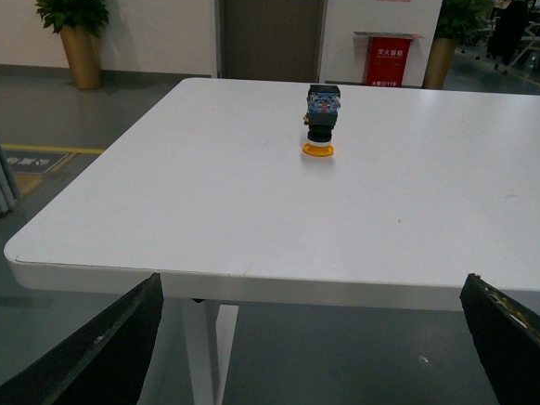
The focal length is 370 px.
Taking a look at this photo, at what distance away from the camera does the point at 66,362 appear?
67mm

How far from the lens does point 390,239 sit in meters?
0.31

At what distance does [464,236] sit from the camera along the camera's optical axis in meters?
0.32

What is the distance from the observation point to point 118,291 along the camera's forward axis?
0.911ft

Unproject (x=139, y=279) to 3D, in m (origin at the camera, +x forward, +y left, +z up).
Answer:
(0.272, 0.096, -0.056)

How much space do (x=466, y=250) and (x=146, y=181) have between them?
1.026 ft

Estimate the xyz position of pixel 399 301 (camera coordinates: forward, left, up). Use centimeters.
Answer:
(26.8, -9.6, -7.3)

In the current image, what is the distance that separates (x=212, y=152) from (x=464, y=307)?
0.40 metres

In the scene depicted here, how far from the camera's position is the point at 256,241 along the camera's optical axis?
0.30m

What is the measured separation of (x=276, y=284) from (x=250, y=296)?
0.02m

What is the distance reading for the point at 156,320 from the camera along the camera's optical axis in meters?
0.10

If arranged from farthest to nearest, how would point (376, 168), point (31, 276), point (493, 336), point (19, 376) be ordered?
1. point (376, 168)
2. point (31, 276)
3. point (493, 336)
4. point (19, 376)

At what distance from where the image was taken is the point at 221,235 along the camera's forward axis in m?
0.31

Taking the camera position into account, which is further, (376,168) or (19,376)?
(376,168)

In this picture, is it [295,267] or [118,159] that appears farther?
[118,159]

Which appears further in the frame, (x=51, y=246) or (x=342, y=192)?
(x=342, y=192)

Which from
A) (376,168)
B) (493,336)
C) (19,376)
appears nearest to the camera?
(19,376)

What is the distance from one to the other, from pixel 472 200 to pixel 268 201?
0.697 feet

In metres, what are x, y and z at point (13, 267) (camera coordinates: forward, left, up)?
(0.271, 0.188, -0.047)

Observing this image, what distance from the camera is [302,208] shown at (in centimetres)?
35.1

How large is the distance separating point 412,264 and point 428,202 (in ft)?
0.36

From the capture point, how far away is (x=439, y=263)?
0.28m

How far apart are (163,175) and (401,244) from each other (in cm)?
25.5
